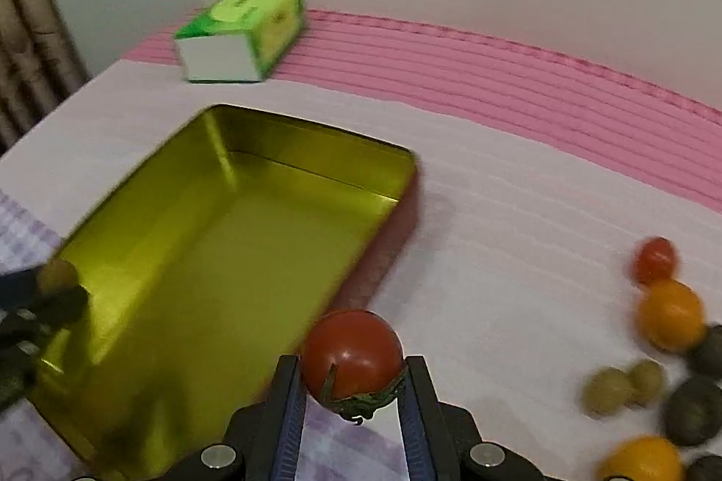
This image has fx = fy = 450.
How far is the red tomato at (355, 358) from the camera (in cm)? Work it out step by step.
Real span: about 2.7 cm
Opposite edges: (329, 409), (378, 315)
Span in pixels = sqrt((378 - 329)^2 + (409 - 315)^2) = 106 px
Distance from the camera = focal length * real span / span in pixels = 450 * 2.7 / 106 = 11.5 cm
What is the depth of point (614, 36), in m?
0.350
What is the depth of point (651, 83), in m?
0.356
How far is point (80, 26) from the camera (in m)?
0.826
